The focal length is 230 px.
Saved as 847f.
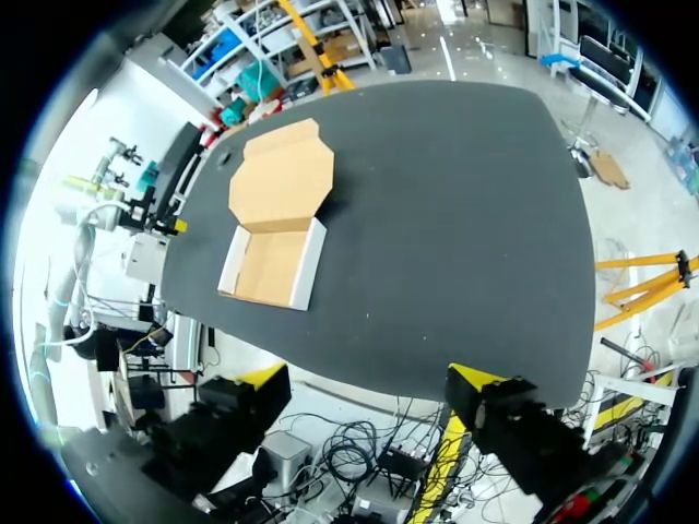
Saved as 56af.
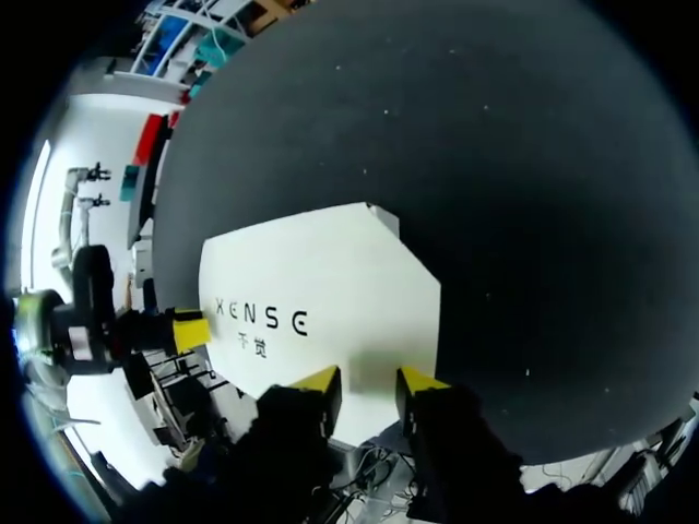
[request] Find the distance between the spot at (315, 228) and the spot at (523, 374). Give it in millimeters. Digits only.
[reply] 164
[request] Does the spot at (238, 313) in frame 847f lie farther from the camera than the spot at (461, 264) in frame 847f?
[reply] Yep
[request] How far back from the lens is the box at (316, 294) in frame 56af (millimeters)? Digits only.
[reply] 123
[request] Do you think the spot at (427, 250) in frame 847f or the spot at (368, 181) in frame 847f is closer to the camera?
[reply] spot at (427, 250) in frame 847f
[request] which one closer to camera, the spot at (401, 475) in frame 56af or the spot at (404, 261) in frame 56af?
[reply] spot at (404, 261) in frame 56af
